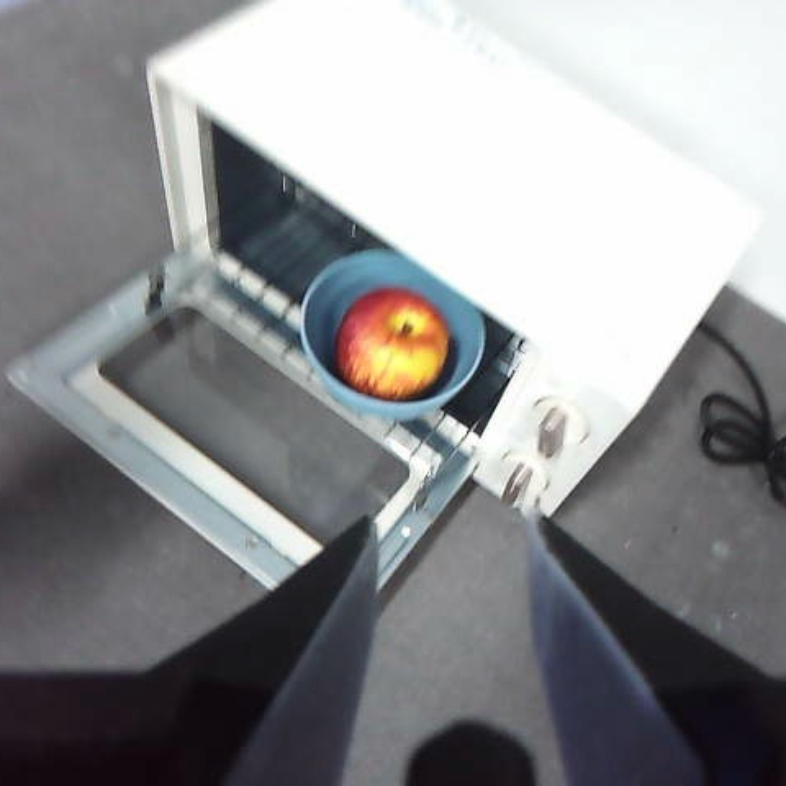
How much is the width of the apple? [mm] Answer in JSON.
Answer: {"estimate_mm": 68}
